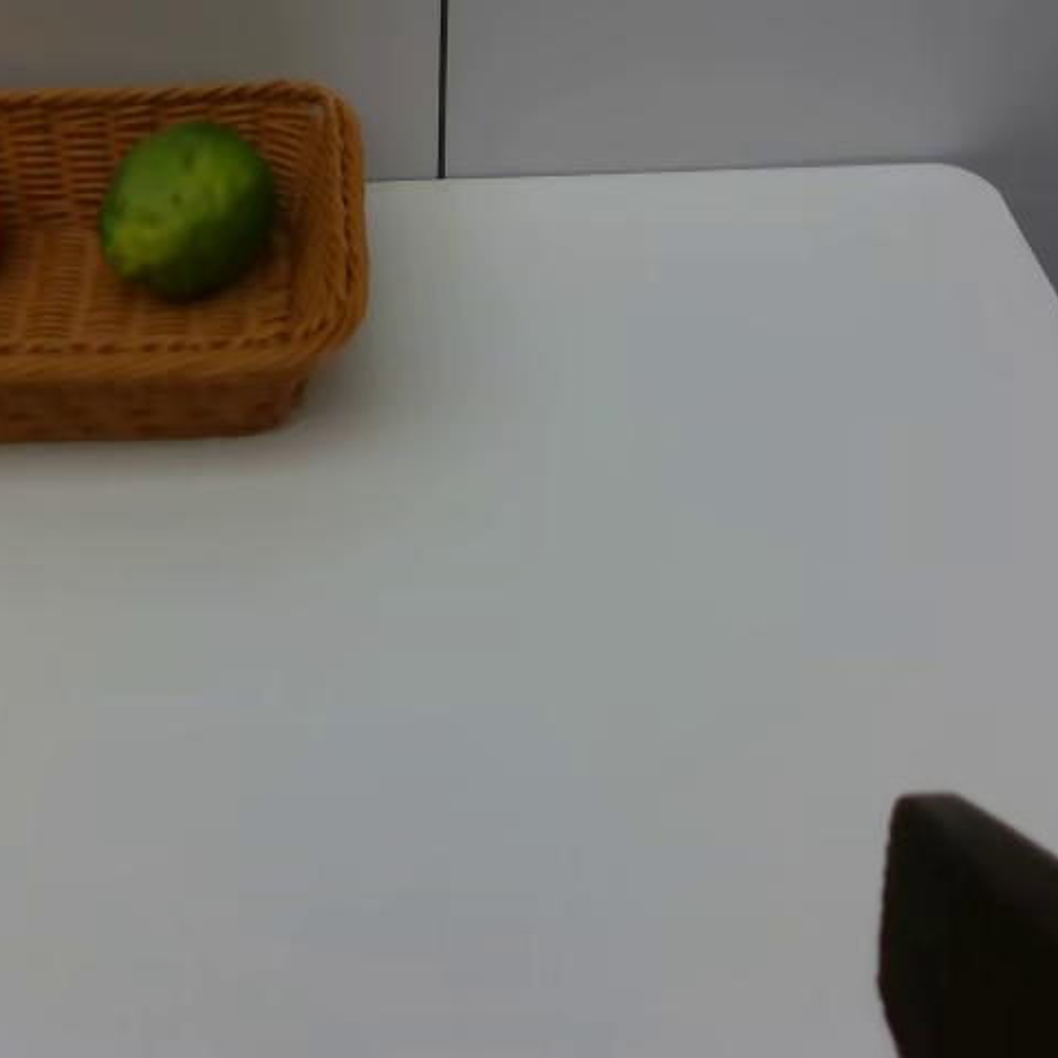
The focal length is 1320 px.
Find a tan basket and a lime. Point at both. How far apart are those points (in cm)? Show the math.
Tan basket: at (54, 351), depth ≈ 49.3 cm
Lime: at (190, 203), depth ≈ 56.0 cm
Difference across the image ≈ 8.2 cm
Depth difference = 56.0 − 49.3 = 6.7 cm
Distance = √(difference across the image² + depth difference²) = √(8.2² + 6.7²) = 10.6 cm
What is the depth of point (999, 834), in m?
0.111
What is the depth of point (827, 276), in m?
0.630
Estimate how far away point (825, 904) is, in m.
0.403
